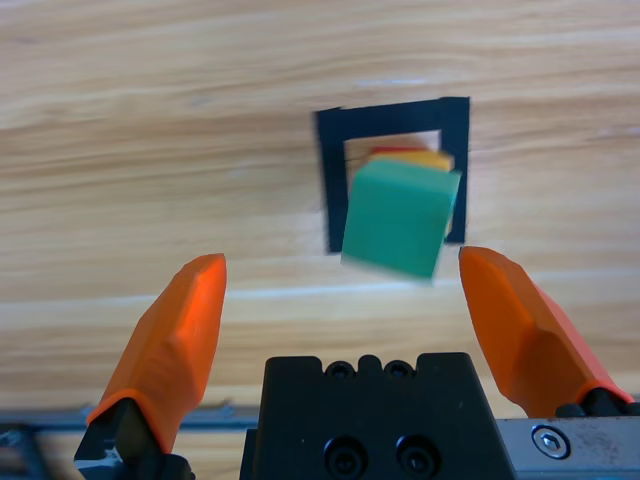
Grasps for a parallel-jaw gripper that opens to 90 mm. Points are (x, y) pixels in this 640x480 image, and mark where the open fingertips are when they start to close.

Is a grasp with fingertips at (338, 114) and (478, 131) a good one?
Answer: No

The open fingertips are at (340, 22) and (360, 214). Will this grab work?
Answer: No

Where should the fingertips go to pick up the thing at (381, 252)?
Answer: [[325, 199], [454, 220]]

